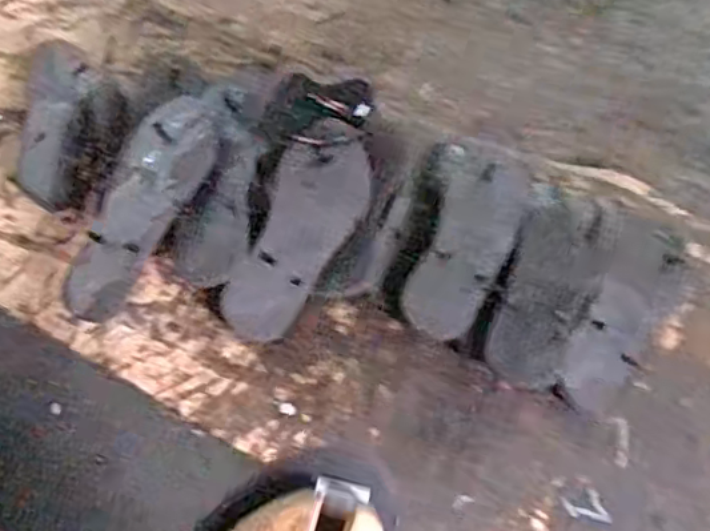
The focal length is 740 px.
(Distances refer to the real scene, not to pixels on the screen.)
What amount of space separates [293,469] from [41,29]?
0.804m

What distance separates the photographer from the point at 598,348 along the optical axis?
28.03 inches

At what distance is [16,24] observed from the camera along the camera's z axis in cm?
92.8

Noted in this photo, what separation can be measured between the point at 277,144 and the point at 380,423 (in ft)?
0.935

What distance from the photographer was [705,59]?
1.099m

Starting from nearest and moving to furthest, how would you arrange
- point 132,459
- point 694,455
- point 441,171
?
point 132,459, point 694,455, point 441,171

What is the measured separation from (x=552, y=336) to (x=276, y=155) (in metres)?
0.311

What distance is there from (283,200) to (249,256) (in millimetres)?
65

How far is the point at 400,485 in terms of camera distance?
2.096 ft

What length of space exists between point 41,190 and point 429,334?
17.40 inches

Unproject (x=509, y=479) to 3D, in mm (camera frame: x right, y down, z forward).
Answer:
(133, 188, 654)

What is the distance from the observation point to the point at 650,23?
1.139m

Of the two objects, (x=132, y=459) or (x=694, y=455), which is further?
(x=694, y=455)

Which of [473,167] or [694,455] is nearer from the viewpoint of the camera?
[694,455]

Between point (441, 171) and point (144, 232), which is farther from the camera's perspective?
point (441, 171)

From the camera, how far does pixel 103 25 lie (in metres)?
0.961

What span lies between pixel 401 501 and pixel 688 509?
248 mm

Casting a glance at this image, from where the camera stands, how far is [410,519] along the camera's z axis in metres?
0.621

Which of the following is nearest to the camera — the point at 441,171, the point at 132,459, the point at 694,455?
the point at 132,459

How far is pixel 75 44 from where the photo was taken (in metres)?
0.919

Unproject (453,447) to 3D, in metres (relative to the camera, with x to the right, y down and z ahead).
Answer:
(0.086, 0.164, 0.666)

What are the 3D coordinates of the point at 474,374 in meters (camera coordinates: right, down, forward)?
(0.109, 0.103, 0.704)

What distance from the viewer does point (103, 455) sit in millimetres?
605
